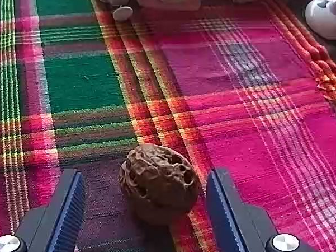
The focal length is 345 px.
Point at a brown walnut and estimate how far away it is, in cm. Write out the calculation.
Pixel: (159, 183)
Opposite edges: (121, 163), (193, 206)
Size in the image = √((193 − 121)² + (206 − 163)²) = 84 px
True size ≈ 3.1 cm
Depth = focal length × true size / size in the image = 345 × 3.1 / 84 = 12.7 cm
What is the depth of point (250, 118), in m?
0.17
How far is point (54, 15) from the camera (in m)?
0.21
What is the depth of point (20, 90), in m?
0.17
